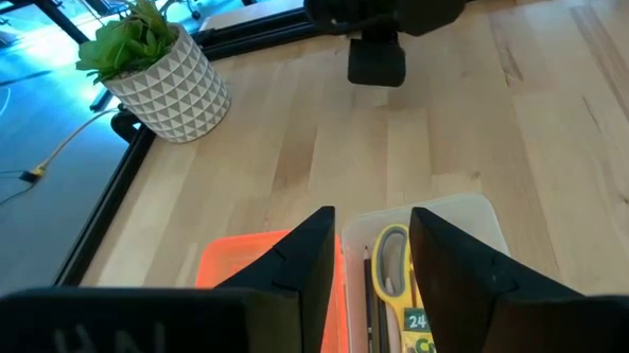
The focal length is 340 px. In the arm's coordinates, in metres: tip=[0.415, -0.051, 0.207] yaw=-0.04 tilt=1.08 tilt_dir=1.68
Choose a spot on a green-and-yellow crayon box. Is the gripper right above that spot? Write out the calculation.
Green-and-yellow crayon box: at (417, 331)
Where the gripper would land: below the picture
Error right in the picture ≈ -0.004 m
Error up in the picture ≈ 0.011 m
Picture right, in the arm's axes = (cos(yaw), sin(yaw)) = (cos(-0.04), sin(-0.04)) = (0.999, -0.040)
Picture up, in the arm's axes = (-sin(yaw), cos(yaw)) = (0.040, 0.999)
Move = error right * picture right + error up * picture up = -0.004 * (0.999, -0.040) + 0.011 * (0.040, 0.999) = (-0.004, 0.011) m
New position = tip + move = (0.415, -0.051) + (-0.004, 0.011) = (0.411, -0.040) m
Distance to move = sqrt((-0.004)^2 + 0.011^2) = 0.012 m
Lined up (within 0.02 m)? 0.012 < 0.02, so yes
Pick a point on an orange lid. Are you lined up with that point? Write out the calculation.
Orange lid: at (229, 258)
Where the gripper would land: below the picture
Error right in the picture ≈ -0.177 m
Error up in the picture ≈ 0.093 m
Picture right, in the arm's axes = (cos(yaw), sin(yaw)) = (cos(-0.04), sin(-0.04)) = (0.999, -0.040)
Picture up, in the arm's axes = (-sin(yaw), cos(yaw)) = (0.040, 0.999)
Move = error right * picture right + error up * picture up = -0.177 * (0.999, -0.040) + 0.093 * (0.040, 0.999) = (-0.173, 0.100) m
New position = tip + move = (0.415, -0.051) + (-0.173, 0.100) = (0.242, 0.049) m
Distance to move = sqrt((-0.173)^2 + 0.100^2) = 0.200 m
Lined up (within 0.02 m)? 0.200 >= 0.02, so no
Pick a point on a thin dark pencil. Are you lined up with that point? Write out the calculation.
Thin dark pencil: at (367, 288)
Where the gripper would land: below the picture
Error right in the picture ≈ -0.045 m
Error up in the picture ≈ 0.056 m
Picture right, in the arm's axes = (cos(yaw), sin(yaw)) = (cos(-0.04), sin(-0.04)) = (0.999, -0.040)
Picture up, in the arm's axes = (-sin(yaw), cos(yaw)) = (0.040, 0.999)
Move = error right * picture right + error up * picture up = -0.045 * (0.999, -0.040) + 0.056 * (0.040, 0.999) = (-0.043, 0.058) m
New position = tip + move = (0.415, -0.051) + (-0.043, 0.058) = (0.372, 0.007) m
Distance to move = sqrt((-0.043)^2 + 0.058^2) = 0.072 m
Lined up (within 0.02 m)? 0.072 >= 0.02, so no
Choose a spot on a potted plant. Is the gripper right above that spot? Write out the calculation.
Potted plant: at (157, 67)
Where the gripper would land: below the picture
Error right in the picture ≈ -0.276 m
Error up in the picture ≈ 0.317 m
Picture right, in the arm's axes = (cos(yaw), sin(yaw)) = (cos(-0.04), sin(-0.04)) = (0.999, -0.040)
Picture up, in the arm's axes = (-sin(yaw), cos(yaw)) = (0.040, 0.999)
Move = error right * picture right + error up * picture up = -0.276 * (0.999, -0.040) + 0.317 * (0.040, 0.999) = (-0.263, 0.328) m
New position = tip + move = (0.415, -0.051) + (-0.263, 0.328) = (0.152, 0.277) m
Distance to move = sqrt((-0.263)^2 + 0.328^2) = 0.420 m
Lined up (within 0.02 m)? 0.420 >= 0.02, so no
